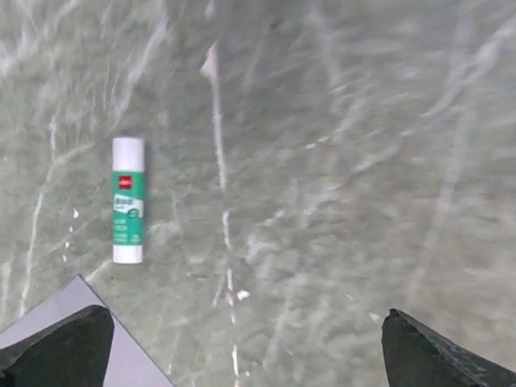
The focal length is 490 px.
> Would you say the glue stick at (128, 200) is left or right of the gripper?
Left.
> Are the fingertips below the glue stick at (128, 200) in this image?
Yes.
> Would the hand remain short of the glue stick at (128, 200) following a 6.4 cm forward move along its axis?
Yes.
